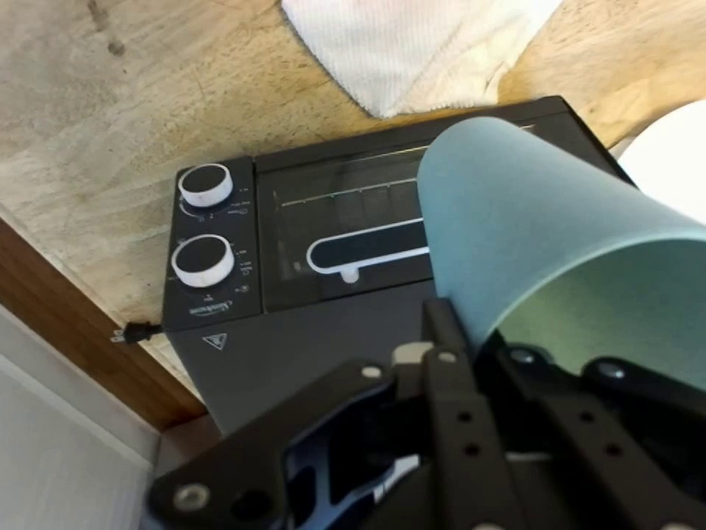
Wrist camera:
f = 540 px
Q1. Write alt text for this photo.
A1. A gripper holds a light blue cup above a black toaster oven on a wooden surface.

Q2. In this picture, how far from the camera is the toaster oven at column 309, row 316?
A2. 37.1 cm.

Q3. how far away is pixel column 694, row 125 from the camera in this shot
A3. 55.4 cm.

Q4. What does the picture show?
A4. It shows a light blue cup held by a black gripper over a black toaster oven on a wooden surface.

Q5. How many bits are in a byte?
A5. Eight bits

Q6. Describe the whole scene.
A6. A black gripper holds a pale blue cup in front of a black toaster oven with two white-rimmed knobs. The oven sits on a wooden surface, with a whitish cloth beyond it and part of a white object at the right edge. A plug lies to the left of the oven.

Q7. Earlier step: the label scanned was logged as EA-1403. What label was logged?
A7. EA-1403

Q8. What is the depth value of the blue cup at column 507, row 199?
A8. 16.0 cm.

